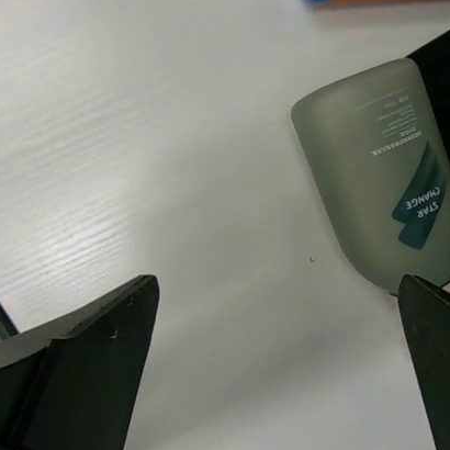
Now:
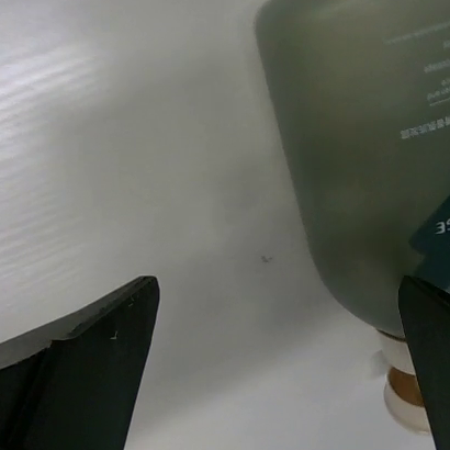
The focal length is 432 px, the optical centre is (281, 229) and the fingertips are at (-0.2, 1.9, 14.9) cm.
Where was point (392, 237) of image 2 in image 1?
[380, 215]
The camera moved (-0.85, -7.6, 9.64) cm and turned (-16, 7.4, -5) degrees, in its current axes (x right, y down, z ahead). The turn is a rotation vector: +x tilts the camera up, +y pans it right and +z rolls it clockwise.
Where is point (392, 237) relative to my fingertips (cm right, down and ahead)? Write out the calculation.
In image 1: (380, 215)
Lens distortion: small
Without the rotation = (380, 215) rotated by (16, -7.4, 5) degrees = (332, 98)
Shift in y = 98 - 237 = -139 px
Pixels from centre = 98 - 229 = -131 px
Depth = (focal length × move down - pixels from centre × move ahead) / shift = (432 × (-7.6) - (-131) × 9.64) / (-139) = (-3283.2 - (-1262.84)) / (-139) = -2020.36 / (-139) = 14.5 cm
Right of the camera = (x - centre x) × depth / focal length = (392 - 281) × 14.5 / 432 = 3.7 cm
Down from the camera = (y - centre y) × depth / focal length = (237 - 229) × 14.5 / 432 = 0.3 cm
Offset = (right, down, depth) - fingertips = (3.7, 0.3, 14.5) - (-0.2, 1.9, 14.9) = (3.9, -1.6, -0.4) cm
Between the fingers? maybe
